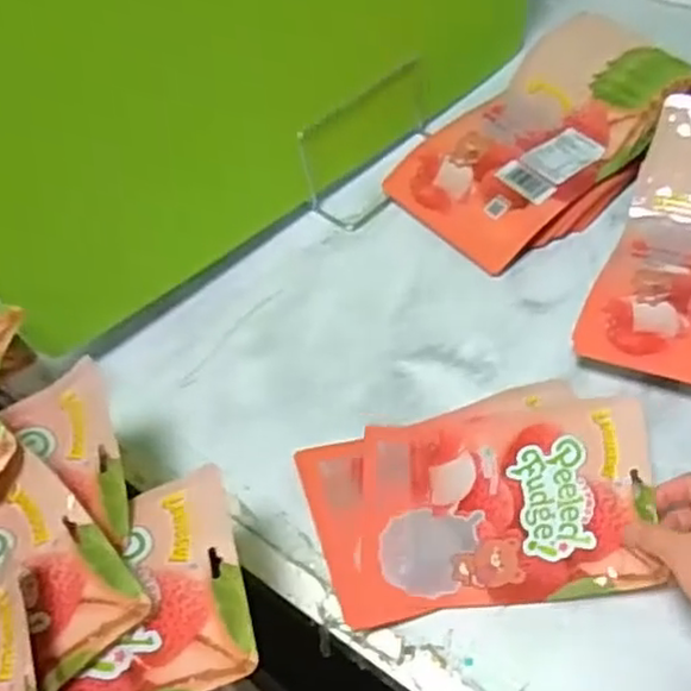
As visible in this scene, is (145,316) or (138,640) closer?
(138,640)

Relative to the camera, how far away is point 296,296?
0.77 m

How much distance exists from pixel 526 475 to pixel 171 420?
292mm

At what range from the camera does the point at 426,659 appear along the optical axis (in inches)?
20.39

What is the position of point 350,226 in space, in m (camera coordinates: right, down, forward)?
(0.012, -0.102, 0.808)

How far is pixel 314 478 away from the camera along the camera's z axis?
604 mm

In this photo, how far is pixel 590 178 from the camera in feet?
2.48

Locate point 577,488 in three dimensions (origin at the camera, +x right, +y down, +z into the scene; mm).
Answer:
(169, 102, 561)

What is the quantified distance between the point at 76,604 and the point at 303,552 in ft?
0.57

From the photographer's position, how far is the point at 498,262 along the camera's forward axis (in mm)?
745

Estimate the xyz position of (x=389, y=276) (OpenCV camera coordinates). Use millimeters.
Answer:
(45, -56, 766)

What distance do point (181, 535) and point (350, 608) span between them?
12.6cm

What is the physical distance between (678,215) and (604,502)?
30.7cm

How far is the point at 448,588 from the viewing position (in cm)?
54.6

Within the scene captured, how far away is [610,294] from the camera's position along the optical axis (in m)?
0.66

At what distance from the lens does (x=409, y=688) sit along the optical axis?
506 millimetres

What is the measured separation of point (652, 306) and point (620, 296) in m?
0.03

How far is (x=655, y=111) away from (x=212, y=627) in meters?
0.60

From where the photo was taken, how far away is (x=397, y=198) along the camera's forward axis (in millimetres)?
809
